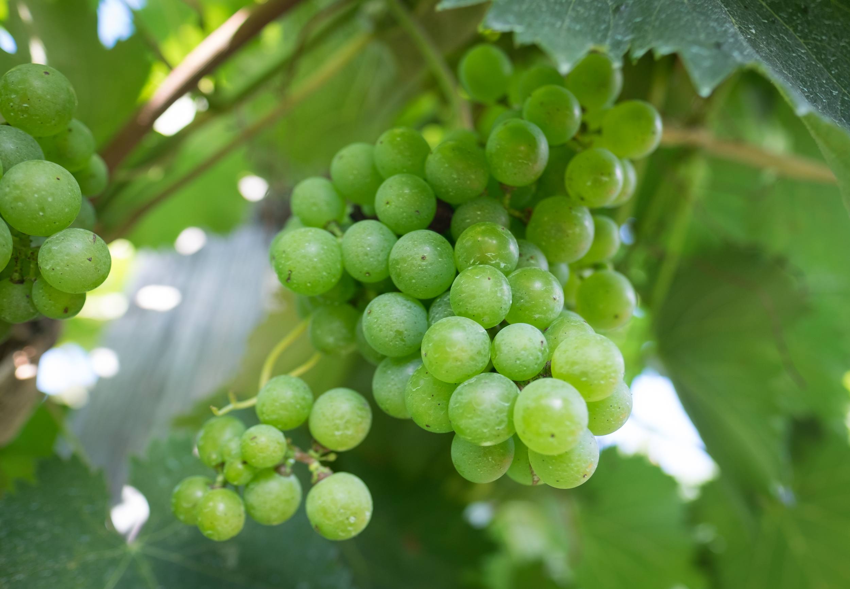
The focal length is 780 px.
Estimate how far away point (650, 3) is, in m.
0.203
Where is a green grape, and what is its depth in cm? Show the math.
Position in the image: (550, 416)
Endpoints: (548, 378), (553, 454)
Size in the image = √((553 − 548)² + (454 − 378)²) = 76 px
True size ≈ 1.5 cm
Distance from the camera = focal length × true size / size in the image = 780 × 1.5 / 76 = 15.4 cm
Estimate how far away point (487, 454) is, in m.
0.173
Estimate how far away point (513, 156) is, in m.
0.199
